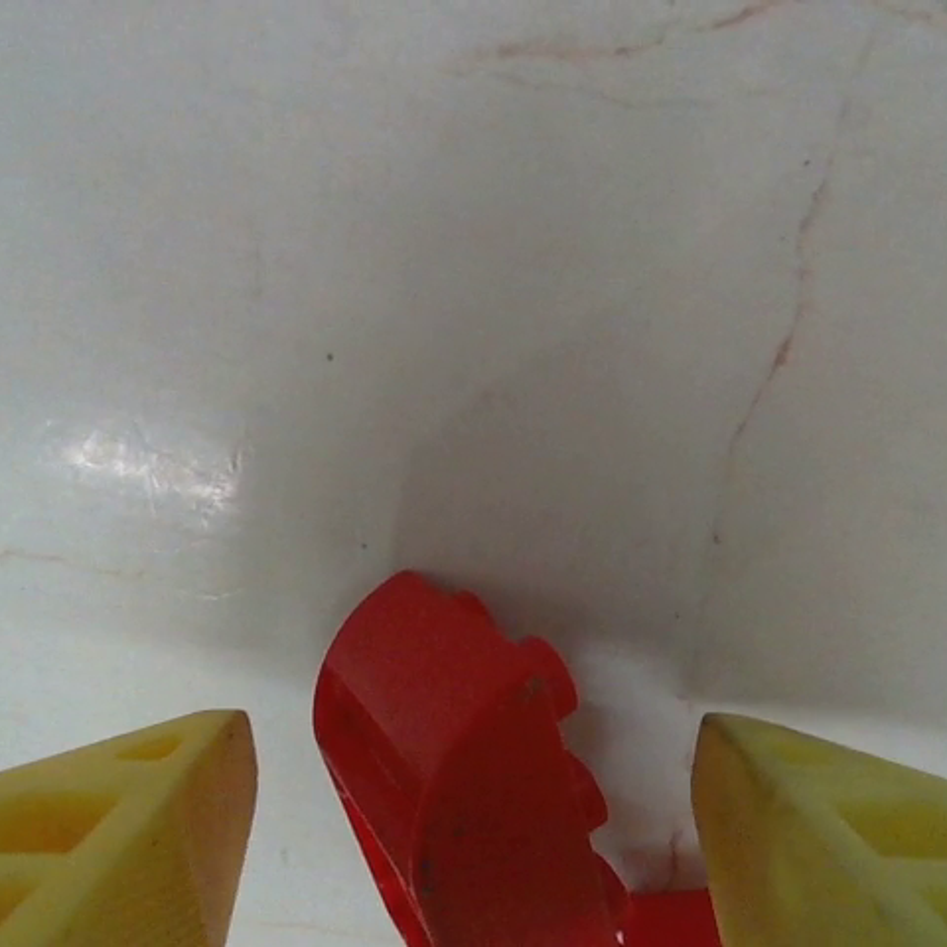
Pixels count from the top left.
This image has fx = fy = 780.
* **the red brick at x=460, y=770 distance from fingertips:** 2.3 cm
